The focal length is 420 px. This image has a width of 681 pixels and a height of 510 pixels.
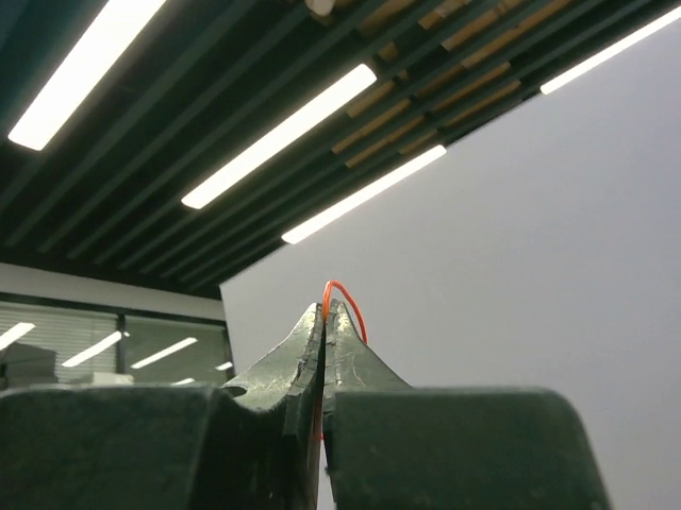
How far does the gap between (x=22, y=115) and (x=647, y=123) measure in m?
2.390

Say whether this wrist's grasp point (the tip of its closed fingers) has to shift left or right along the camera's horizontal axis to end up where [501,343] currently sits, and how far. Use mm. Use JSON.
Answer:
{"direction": "right", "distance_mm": 234}

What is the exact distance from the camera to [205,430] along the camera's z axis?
3.2 cm

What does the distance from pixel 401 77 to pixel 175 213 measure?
2.294m

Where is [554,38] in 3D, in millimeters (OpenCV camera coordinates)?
(1376, -1424, 2695)

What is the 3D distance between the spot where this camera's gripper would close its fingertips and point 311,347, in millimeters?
49

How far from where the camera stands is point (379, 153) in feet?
11.229

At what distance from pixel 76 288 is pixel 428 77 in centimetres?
349.1

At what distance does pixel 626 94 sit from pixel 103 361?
402.6 cm

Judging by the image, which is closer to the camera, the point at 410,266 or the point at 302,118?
the point at 410,266

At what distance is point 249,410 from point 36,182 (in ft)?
13.045

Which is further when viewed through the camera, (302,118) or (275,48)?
(302,118)

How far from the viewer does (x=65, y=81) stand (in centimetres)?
178.8

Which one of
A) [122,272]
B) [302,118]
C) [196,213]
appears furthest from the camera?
[122,272]

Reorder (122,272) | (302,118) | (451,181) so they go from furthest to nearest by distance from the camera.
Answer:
(122,272) > (302,118) > (451,181)

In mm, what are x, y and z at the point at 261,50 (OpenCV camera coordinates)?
(-465, -1187, 2385)

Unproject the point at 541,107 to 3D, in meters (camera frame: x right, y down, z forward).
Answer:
(0.299, -0.227, 0.628)

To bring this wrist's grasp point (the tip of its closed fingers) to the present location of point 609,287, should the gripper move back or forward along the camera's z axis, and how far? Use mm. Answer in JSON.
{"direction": "forward", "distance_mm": 388}

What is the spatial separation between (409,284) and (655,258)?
1.111ft

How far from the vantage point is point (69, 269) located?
386.4 cm

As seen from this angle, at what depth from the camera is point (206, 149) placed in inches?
121.11

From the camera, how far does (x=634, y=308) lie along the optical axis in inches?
20.42

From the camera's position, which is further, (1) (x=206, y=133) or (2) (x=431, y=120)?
(2) (x=431, y=120)

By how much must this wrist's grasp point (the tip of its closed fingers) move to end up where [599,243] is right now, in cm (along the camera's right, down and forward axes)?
(34.5, -3.8, 40.3)

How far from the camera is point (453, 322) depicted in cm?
64.8

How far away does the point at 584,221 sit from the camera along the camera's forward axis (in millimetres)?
566

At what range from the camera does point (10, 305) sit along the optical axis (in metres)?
3.419
